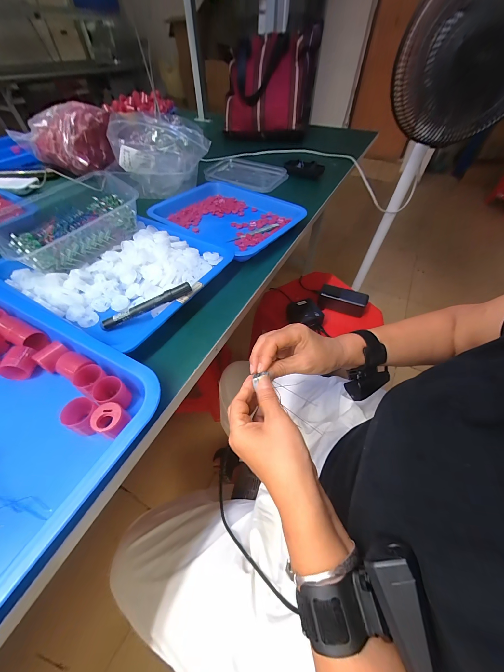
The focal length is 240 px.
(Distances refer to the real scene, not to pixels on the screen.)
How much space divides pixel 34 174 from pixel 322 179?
0.776 meters

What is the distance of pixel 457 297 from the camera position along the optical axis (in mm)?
1657

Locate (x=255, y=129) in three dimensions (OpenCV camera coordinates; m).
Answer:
(0.013, -0.714, 0.839)

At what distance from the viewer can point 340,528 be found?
214mm

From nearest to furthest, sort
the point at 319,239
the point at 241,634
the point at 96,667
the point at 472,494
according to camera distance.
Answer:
the point at 472,494 < the point at 241,634 < the point at 96,667 < the point at 319,239

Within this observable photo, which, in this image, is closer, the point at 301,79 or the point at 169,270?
the point at 169,270

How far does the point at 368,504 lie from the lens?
0.740ft

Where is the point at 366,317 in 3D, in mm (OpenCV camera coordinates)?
(334, -53, 707)

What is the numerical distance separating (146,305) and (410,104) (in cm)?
110.8

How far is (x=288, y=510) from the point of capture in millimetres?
203

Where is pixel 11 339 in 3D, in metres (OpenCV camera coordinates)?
(-0.304, 0.004, 0.306)

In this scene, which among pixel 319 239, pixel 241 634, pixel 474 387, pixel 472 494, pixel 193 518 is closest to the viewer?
pixel 472 494

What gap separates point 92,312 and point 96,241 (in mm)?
135

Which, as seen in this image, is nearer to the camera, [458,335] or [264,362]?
[264,362]

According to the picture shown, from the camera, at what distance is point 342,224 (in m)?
1.655

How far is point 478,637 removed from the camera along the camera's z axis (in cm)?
13.4

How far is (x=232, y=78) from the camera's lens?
30.46 inches

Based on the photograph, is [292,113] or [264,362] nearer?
[264,362]

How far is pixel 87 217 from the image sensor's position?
1.356 feet

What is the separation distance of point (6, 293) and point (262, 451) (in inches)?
15.94

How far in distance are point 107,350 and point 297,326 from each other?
23.1 centimetres

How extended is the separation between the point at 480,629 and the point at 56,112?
1104mm

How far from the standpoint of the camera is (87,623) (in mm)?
689
